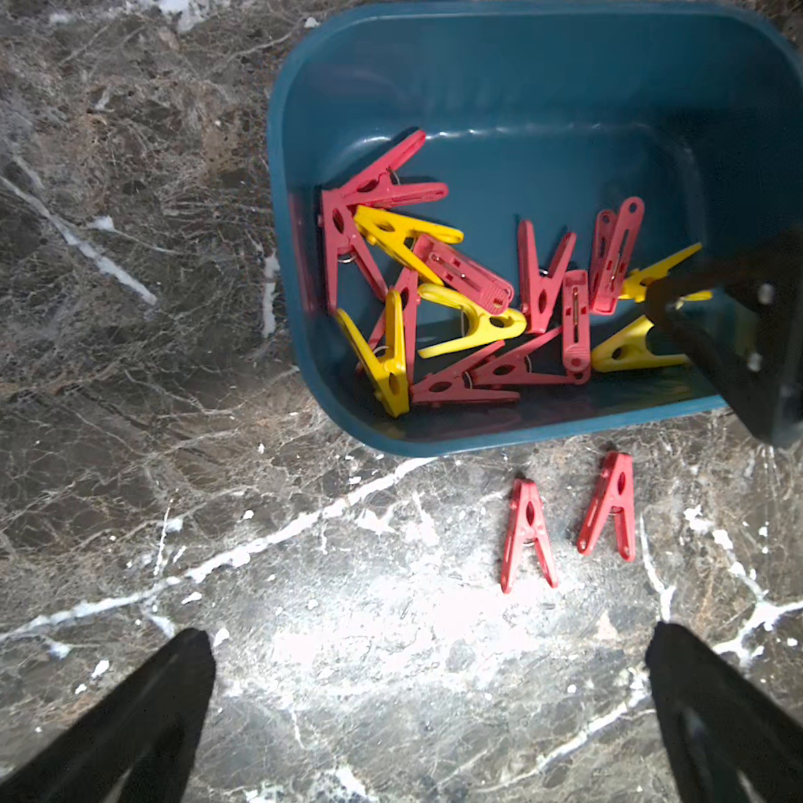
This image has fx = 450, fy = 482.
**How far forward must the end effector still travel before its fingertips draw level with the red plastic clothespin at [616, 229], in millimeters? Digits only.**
178

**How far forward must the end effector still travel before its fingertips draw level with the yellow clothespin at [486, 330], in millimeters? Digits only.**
153

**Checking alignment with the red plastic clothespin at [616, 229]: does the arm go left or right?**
right

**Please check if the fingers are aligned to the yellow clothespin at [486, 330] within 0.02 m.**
nope

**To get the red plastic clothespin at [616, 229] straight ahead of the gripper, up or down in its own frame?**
up

